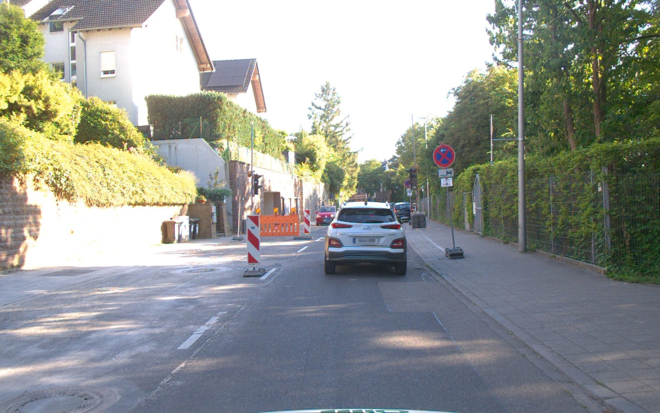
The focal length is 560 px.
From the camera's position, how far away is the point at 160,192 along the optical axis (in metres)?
21.9

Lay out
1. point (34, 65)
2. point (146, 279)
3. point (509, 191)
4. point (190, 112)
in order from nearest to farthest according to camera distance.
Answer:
point (146, 279), point (509, 191), point (34, 65), point (190, 112)

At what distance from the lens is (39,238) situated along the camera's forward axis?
1433 cm

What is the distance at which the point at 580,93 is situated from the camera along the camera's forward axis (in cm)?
1410

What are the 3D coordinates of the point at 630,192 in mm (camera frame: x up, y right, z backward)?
(243, 7020, -13189)

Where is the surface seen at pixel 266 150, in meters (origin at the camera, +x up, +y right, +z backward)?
(3.79, -5.18, -41.69)

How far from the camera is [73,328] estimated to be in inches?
283

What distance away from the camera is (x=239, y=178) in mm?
30803

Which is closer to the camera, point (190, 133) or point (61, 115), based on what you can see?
point (61, 115)

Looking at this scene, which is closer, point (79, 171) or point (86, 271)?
point (86, 271)

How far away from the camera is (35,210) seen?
14.2 m

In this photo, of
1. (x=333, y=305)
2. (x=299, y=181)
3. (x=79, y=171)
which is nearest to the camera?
(x=333, y=305)

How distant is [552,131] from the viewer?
1652 centimetres

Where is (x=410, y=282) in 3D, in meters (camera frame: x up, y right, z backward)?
(-1.47, 1.48, -10.89)

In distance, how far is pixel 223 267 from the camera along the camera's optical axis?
45.1 feet

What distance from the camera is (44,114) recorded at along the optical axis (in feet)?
73.3

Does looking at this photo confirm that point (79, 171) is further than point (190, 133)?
No

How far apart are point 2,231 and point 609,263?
1330 cm

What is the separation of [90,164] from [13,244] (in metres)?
4.94

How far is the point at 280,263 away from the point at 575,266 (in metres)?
7.09

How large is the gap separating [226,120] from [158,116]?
3.92 metres

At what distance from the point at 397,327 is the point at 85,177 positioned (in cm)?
1282

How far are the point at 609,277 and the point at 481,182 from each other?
11.5m
